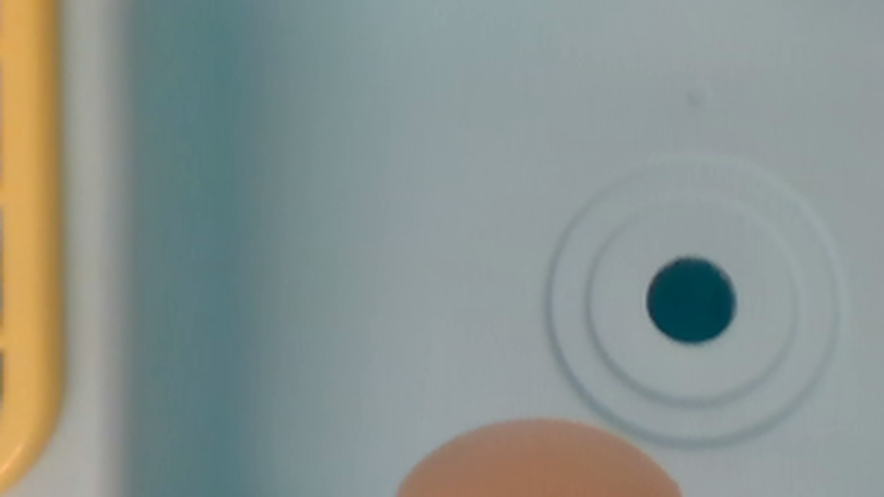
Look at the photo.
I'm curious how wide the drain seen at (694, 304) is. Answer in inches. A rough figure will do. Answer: approx. 2 in
